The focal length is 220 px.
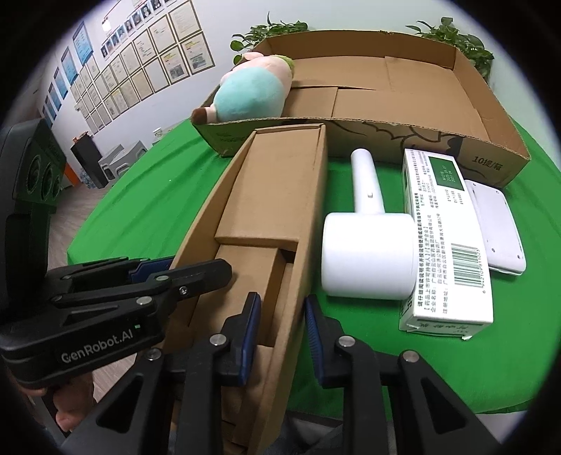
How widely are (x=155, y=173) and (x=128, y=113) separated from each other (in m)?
2.336

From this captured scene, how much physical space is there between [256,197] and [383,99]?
0.934ft

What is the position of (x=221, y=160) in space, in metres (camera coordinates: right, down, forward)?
(-0.093, -0.126, 0.308)

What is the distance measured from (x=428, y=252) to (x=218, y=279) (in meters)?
0.139

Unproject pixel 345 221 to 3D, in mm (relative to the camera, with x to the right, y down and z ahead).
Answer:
(40, -12, 128)

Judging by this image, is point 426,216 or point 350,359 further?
point 426,216

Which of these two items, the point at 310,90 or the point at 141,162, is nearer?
the point at 310,90

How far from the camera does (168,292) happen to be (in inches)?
3.56

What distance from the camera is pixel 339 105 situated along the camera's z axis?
0.283 metres

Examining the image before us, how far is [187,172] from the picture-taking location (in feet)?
1.033

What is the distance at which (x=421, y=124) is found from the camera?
229mm

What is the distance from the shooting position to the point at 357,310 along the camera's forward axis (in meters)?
0.146

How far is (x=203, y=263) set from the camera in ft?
0.422

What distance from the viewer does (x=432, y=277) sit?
0.353 feet

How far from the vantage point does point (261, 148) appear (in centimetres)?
20.3

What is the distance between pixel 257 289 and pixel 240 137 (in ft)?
0.675

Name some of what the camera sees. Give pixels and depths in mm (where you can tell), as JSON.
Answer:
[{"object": "green label", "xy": [446, 173], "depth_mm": 153}, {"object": "flat white gadget", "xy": [497, 230]}]

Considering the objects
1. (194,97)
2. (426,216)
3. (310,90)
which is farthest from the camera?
(194,97)
